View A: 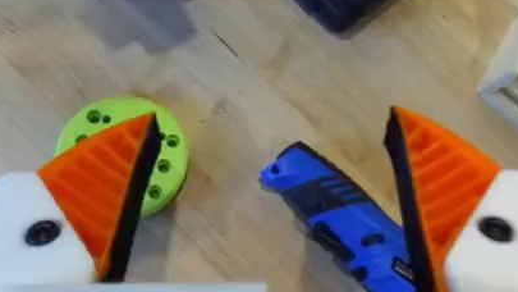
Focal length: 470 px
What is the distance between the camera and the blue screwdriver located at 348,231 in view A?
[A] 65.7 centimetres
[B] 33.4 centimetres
B
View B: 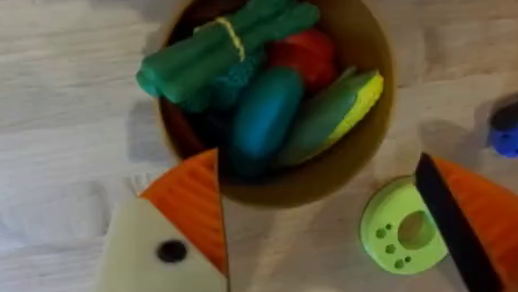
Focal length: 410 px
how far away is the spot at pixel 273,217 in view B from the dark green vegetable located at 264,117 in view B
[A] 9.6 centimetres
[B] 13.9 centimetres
B
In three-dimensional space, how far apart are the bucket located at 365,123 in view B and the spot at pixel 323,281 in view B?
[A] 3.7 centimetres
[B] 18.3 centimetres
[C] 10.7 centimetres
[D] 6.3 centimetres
B
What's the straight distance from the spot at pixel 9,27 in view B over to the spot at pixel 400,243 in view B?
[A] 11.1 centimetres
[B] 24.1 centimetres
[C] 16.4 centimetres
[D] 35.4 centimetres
D
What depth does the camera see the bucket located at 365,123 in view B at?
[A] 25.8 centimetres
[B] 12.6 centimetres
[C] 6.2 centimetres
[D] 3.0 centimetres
A
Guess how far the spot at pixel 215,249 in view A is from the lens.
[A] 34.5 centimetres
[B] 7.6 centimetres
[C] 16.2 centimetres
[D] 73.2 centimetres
A
